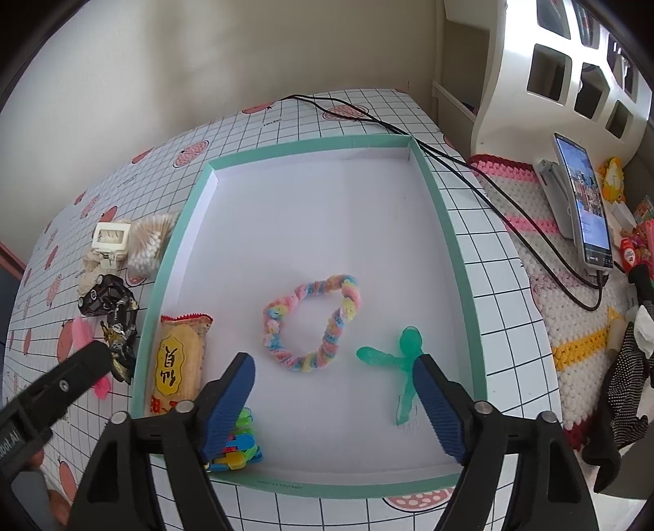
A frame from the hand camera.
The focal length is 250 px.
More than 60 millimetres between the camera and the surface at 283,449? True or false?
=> True.
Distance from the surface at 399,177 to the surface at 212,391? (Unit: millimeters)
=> Approximately 238 millimetres.
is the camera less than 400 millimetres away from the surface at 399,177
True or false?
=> True.
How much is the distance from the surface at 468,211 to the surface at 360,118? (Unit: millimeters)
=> Approximately 219 millimetres.
